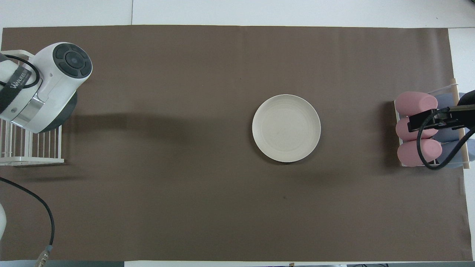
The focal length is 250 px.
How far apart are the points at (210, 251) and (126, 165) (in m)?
0.39
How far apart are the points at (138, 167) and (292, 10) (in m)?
0.77
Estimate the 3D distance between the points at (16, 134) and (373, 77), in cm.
111.6
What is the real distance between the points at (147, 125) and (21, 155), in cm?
33.7
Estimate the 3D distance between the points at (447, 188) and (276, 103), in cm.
63.0
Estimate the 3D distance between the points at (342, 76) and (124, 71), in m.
0.75
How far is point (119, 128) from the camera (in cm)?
85.2
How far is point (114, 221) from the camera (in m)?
0.81
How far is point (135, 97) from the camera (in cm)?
87.2
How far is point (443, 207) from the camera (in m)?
0.83
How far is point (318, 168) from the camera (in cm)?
84.4
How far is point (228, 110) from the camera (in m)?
0.87
